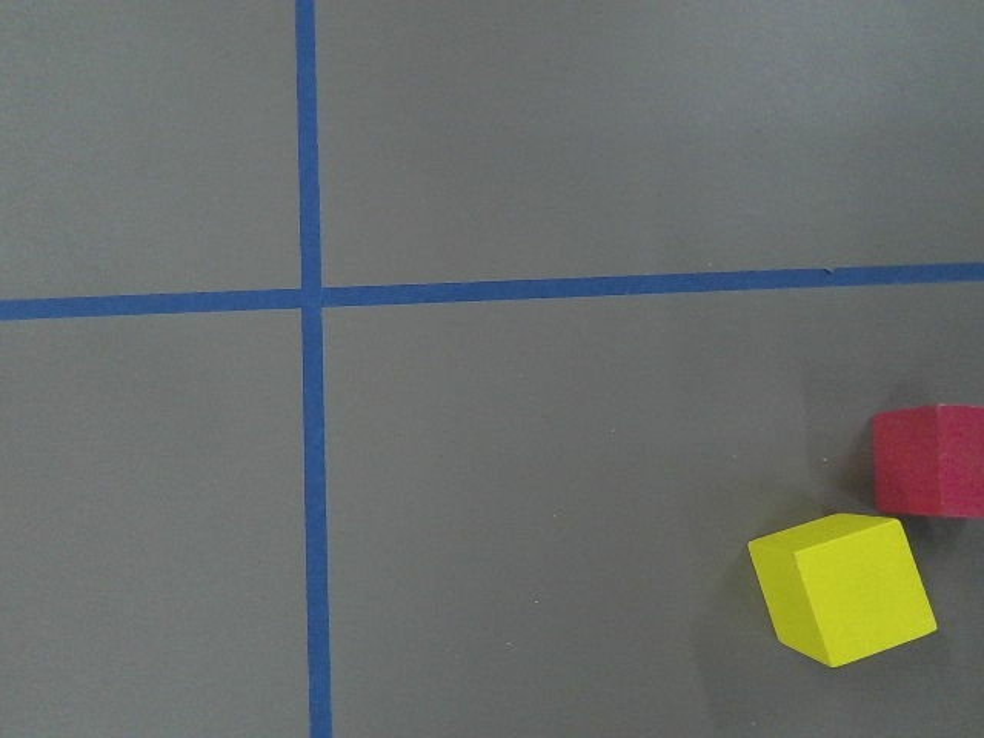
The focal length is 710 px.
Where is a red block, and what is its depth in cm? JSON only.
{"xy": [927, 446], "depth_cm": 32.2}
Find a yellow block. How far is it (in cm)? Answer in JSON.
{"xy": [838, 575], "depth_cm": 30.7}
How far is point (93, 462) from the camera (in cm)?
34.1
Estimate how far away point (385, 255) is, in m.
0.361
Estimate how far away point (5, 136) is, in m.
0.358
